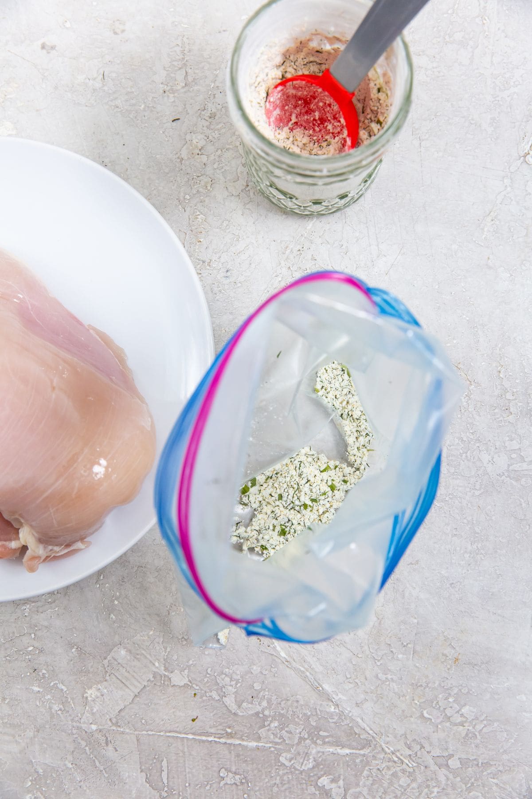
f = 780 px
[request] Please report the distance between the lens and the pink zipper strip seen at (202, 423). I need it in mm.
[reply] 297 millimetres
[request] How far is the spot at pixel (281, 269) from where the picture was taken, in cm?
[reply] 43.2 centimetres
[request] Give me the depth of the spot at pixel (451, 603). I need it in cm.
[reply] 43.2 centimetres
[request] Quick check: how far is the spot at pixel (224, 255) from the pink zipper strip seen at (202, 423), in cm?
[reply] 16.1 centimetres
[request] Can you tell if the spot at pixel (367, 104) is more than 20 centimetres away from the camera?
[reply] Yes
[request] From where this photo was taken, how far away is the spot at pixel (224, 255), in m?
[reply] 0.431 metres
